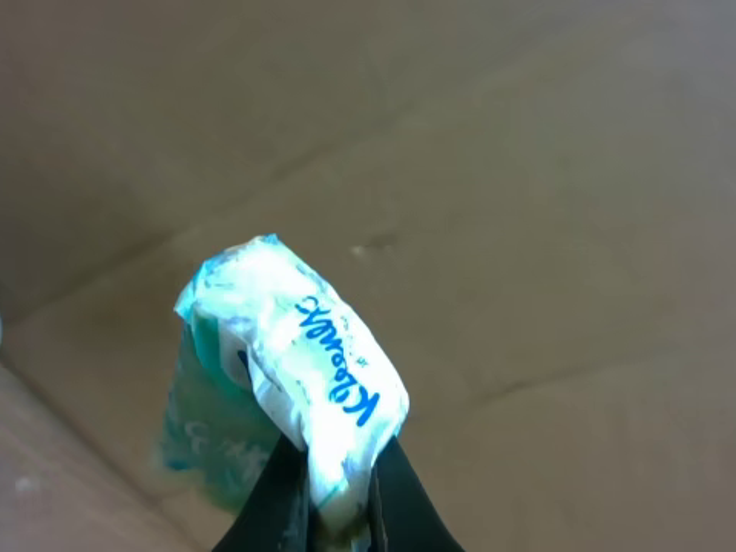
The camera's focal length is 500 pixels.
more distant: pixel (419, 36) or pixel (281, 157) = pixel (281, 157)
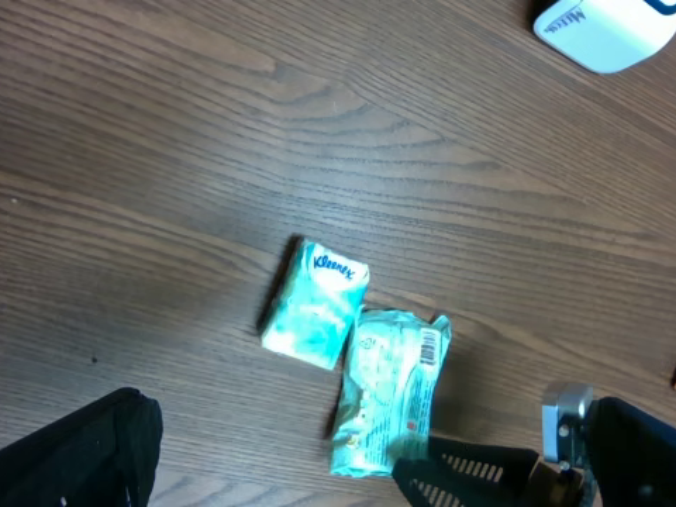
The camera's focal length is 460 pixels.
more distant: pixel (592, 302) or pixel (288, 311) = pixel (592, 302)
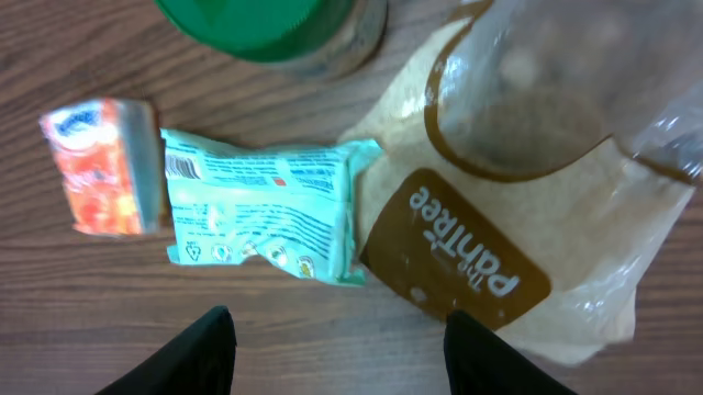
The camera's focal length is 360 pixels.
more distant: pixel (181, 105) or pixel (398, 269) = pixel (181, 105)
